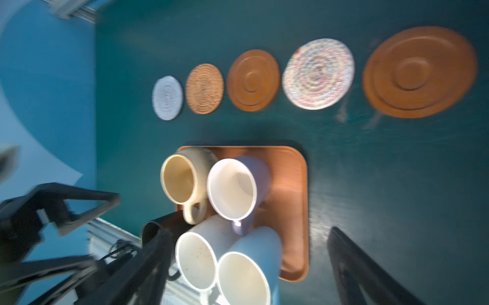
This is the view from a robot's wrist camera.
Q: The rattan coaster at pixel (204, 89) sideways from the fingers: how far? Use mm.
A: 88 mm left or so.
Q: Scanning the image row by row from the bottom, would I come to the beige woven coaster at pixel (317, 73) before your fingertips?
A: No.
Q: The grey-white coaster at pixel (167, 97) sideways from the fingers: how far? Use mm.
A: 198 mm left or so.
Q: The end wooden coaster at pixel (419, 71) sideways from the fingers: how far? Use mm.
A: 230 mm right or so.
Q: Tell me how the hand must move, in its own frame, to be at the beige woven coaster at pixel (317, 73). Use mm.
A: Move 120 mm right, 53 mm up and 231 mm forward.
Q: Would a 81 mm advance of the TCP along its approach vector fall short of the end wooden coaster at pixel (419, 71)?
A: yes
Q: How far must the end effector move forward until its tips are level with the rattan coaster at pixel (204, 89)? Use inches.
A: 13.2 in in the pointing direction.
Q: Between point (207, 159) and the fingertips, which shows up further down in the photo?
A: The fingertips are further down in the photo.
